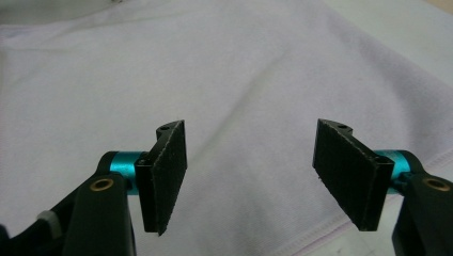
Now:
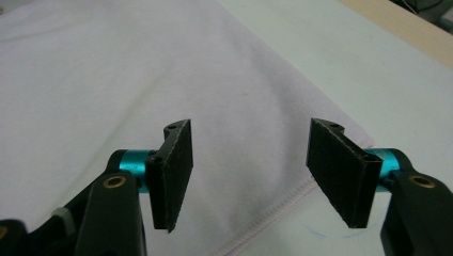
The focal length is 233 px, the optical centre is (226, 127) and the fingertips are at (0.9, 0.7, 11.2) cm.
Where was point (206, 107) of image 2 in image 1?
[328, 86]
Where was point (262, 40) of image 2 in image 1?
[368, 35]
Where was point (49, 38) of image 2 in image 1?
[168, 22]
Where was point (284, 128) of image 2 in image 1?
[404, 111]
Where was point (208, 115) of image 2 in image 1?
[331, 93]
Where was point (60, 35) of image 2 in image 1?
[177, 20]
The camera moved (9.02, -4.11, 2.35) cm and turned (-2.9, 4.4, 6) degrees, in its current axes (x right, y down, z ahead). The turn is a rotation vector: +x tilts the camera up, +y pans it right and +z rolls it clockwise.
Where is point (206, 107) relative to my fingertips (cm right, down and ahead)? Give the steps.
In image 1: (328, 86)
Lens distortion: small
With the camera's turn undone = (328, 86) rotated by (2.9, -4.4, -6) degrees = (303, 66)
Shift in x = 303 - 206 = 97 px
Pixels from centre = 303 - 226 = 77 px
Depth = (focal length * move right - pixels from centre * move ahead) / shift = (233 * 9.02 - 77 * 2.35) / 97 = (2101.66 - 180.95) / 97 = 1920.71 / 97 = 19.8 cm
Right of the camera = (x - centre x) * depth / focal length = (206 - 226) * 19.8 / 233 = -1.7 cm
Down from the camera = (y - centre y) * depth / focal length = (107 - 127) * 19.8 / 233 = -1.7 cm
Offset = (right, down, depth) - fingertips = (-1.7, -1.7, 19.8) - (0.9, 0.7, 11.2) = (-2.6, -2.4, 8.6) cm
Between the fingers? no
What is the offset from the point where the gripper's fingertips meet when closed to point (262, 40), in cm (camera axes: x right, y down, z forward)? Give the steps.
In image 1: (368, 35)
Lens distortion: small
With the camera's turn undone = (368, 35) rotated by (2.9, -4.4, -6) degrees = (337, 12)
Shift in x = 337 - 262 = 75 px
Pixels from centre = 337 - 226 = 111 px
Depth = (focal length * move right - pixels from centre * move ahead) / shift = (233 * 9.02 - 111 * 2.35) / 75 = (2101.66 - 260.85) / 75 = 1840.81 / 75 = 24.5 cm
Right of the camera ≈ 3.8 cm
Down from the camera ≈ -9.3 cm
Offset = (right, down, depth) - fingertips = (3.8, -9.3, 24.5) - (0.9, 0.7, 11.2) = (2.9, -10.0, 13.3) cm
Between the fingers? no
